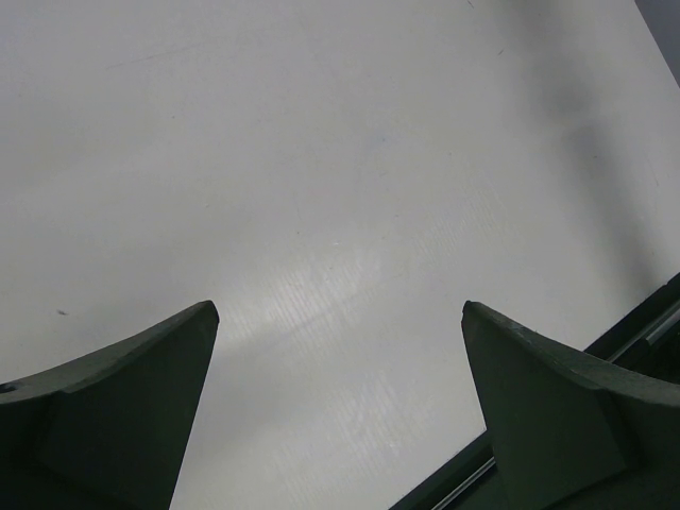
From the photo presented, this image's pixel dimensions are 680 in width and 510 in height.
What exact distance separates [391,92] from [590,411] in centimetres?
41.2

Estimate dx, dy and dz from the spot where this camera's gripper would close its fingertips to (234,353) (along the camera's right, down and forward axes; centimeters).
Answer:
(-8.7, 5.8, 19.1)

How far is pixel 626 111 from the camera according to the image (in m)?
0.55

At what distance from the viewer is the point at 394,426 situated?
0.37 m

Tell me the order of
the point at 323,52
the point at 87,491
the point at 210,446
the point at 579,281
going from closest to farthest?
the point at 87,491 → the point at 210,446 → the point at 323,52 → the point at 579,281

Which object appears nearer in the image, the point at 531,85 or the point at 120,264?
the point at 120,264

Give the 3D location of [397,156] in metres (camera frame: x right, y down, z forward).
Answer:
(0.056, -0.106, 0.422)

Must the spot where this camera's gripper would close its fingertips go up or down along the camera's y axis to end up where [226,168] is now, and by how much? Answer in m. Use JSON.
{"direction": "up", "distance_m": 0.098}

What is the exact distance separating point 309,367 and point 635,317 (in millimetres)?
405

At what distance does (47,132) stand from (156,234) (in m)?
0.11

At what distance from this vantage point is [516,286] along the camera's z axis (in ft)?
1.45

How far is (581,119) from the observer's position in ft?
1.69

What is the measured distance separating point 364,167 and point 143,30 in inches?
9.03

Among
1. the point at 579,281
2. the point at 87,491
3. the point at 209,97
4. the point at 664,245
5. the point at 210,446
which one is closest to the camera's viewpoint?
the point at 87,491

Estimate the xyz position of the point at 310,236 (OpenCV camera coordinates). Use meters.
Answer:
(-0.028, -0.023, 0.378)

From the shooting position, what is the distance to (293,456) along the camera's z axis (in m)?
0.34

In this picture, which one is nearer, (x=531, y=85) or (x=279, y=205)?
(x=279, y=205)

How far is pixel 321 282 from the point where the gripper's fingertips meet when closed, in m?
0.23

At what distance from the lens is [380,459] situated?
0.36 m

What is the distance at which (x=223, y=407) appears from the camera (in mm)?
331

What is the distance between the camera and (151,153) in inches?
13.59

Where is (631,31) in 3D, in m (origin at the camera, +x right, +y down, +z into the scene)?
(0.405, -0.322, 0.577)

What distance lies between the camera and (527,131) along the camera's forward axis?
1.589ft

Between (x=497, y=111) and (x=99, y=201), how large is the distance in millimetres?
418

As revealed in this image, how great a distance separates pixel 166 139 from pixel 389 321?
0.830 feet

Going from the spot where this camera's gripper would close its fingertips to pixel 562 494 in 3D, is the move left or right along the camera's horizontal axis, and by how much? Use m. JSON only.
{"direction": "right", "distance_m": 0.046}

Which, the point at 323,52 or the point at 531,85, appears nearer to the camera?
the point at 323,52
